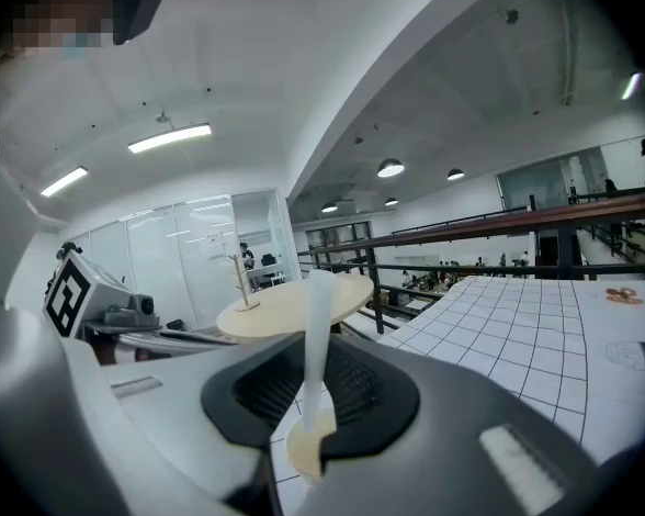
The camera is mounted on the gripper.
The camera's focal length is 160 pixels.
Report the depth value at the point at <272, 146>.
1: 4.4 metres 2: 2.0 metres 3: 6.6 metres 4: 2.9 metres
4
closer to camera: the point at <234, 150> or the point at <404, 276>?
1: the point at <404, 276> 2: the point at <234, 150>
2
how far apart the point at <205, 264> and the point at <291, 119>
1: 4.2 metres 2: 1.3 metres 3: 2.8 metres 4: 1.9 metres
3
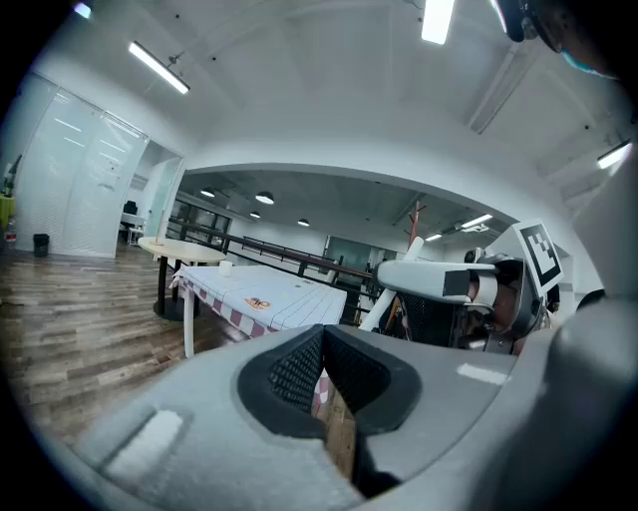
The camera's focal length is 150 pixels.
Report the depth value at the point at <438, 135>.
1: 1.3 metres 2: 2.5 metres
1
closer to camera: the point at <309, 156> or the point at <427, 183>?
1: the point at <309, 156> 2: the point at <427, 183>
2
how far apart the point at <427, 183> and the point at <203, 290>
1: 2.2 metres 2: 4.5 metres
1
